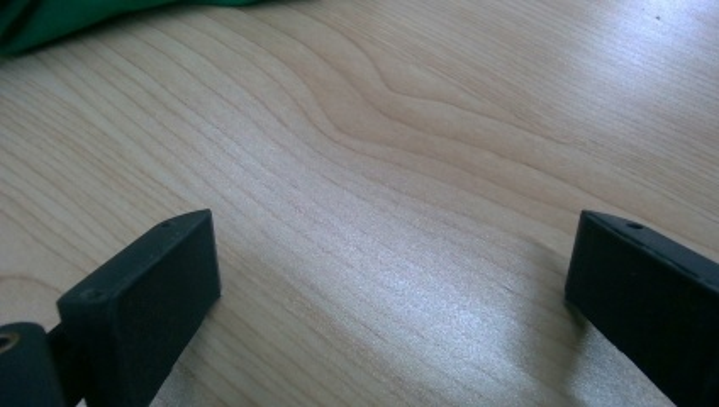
1. Could you figure out which of the spot at pixel (234, 122) and the spot at pixel (290, 389) is farther away? Tell me briefly.
I'd go with the spot at pixel (234, 122).
2. is the spot at pixel (338, 17) further away than 20 cm from cam
nope
3. Distance of the spot at pixel (407, 312) from the lens, in centimetres? Tell me briefly.
I'd estimate 9.5 cm.
